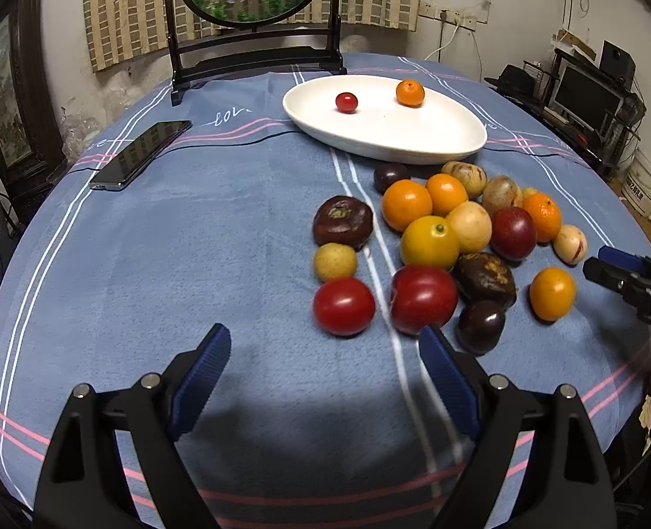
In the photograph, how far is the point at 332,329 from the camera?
0.135 m

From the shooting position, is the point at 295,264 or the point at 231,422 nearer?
the point at 231,422

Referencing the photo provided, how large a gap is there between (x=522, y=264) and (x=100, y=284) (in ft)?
1.093

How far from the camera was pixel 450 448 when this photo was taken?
100mm

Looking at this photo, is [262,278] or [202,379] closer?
[202,379]

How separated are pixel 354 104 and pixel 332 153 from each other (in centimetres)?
11.4

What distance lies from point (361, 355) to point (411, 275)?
0.162ft

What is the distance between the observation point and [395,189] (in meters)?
0.177

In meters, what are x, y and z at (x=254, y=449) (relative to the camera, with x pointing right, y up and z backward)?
(-0.033, -0.089, -0.105)

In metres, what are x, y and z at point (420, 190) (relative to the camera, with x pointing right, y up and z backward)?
(0.066, 0.051, -0.176)

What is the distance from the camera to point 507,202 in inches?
7.13

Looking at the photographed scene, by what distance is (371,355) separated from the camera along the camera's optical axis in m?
0.138

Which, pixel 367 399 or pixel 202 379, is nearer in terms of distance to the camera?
pixel 202 379

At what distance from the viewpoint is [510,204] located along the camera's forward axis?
0.185 meters

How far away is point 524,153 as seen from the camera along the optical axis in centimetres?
29.4

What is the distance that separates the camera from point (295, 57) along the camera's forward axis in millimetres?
449

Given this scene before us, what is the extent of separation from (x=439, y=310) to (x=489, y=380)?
59 mm

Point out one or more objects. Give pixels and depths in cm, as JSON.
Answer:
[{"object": "red tomato", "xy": [344, 307], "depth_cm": 13.1}, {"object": "small mandarin", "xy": [410, 92], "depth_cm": 32.5}, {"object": "red plum", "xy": [424, 298], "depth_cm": 12.6}, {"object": "desk", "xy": [168, 260], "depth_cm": 17.3}, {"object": "phone", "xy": [139, 155], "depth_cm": 25.5}, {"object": "cherry tomato", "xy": [346, 102], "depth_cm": 30.0}]
